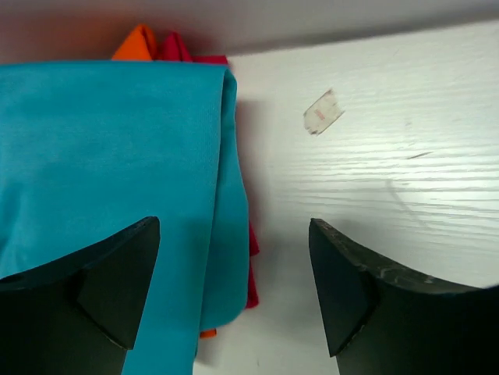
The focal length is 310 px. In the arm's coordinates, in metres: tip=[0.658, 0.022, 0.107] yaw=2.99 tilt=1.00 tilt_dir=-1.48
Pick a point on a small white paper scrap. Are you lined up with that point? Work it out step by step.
Small white paper scrap: pixel (322, 112)
Going straight down, the gripper lands at: (279, 220)
Offset right in the image ≈ 0.034 m
Offset up in the image ≈ 0.079 m
Image right, in the arm's axes = (cos(yaw), sin(yaw)) = (cos(2.99), sin(2.99)) = (-0.989, 0.151)
Image up, in the arm's axes = (-sin(yaw), cos(yaw)) = (-0.151, -0.989)
Move = offset right × image right + offset up × image up = 0.034 × (-0.989, 0.151) + 0.079 × (-0.151, -0.989) = (-0.046, -0.073) m
New position = tip + move = (0.658, 0.022) + (-0.046, -0.073) = (0.612, -0.051) m
Length of the move = √((-0.046)² + (-0.073)²) = 0.086 m
Lined up (within 0.02 m)? 0.086 ≥ 0.02, so no
